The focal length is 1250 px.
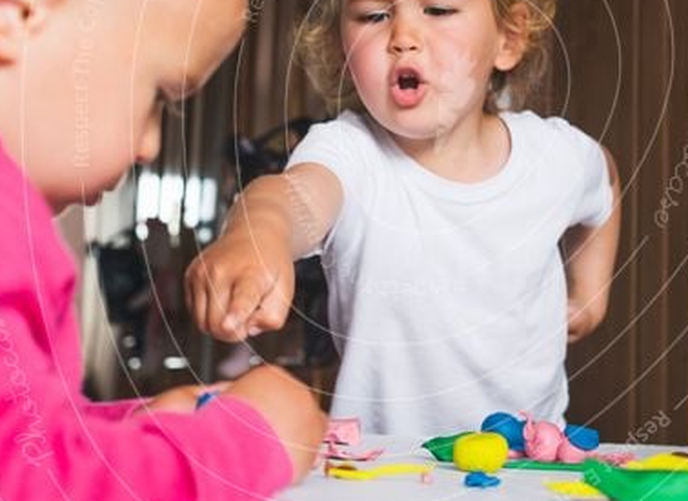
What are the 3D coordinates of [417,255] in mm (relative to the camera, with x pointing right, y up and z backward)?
(41, -3, -696)

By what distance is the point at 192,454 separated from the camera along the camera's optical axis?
1.38 feet

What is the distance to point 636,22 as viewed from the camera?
0.76m

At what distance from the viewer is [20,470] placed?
385 millimetres

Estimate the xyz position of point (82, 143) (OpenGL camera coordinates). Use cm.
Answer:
(-10, 4, -50)

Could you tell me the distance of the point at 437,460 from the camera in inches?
23.7

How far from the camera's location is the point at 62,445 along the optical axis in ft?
1.29

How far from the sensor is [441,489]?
0.51 metres

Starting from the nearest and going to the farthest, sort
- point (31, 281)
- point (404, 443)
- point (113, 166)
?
point (31, 281) → point (113, 166) → point (404, 443)

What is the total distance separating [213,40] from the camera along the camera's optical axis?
1.79ft

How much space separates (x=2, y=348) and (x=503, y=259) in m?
0.37

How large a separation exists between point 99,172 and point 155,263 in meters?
0.18

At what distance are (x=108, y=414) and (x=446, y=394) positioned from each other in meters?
0.25

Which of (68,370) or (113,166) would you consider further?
(113,166)

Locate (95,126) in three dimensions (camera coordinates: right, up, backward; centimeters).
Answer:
(-10, 5, -50)

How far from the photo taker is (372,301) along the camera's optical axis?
69cm

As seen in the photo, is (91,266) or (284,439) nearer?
(284,439)

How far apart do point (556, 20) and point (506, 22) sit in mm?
50

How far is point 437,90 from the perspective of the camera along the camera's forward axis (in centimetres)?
66

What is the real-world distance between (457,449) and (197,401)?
0.12m

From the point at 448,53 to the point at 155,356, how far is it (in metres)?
0.23

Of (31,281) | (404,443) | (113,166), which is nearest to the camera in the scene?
(31,281)
